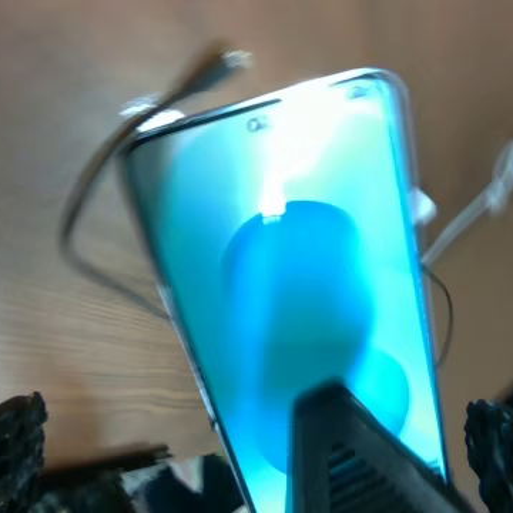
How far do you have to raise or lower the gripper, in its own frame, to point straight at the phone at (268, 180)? up 3.8 centimetres
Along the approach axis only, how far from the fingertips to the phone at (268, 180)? 4.2 centimetres
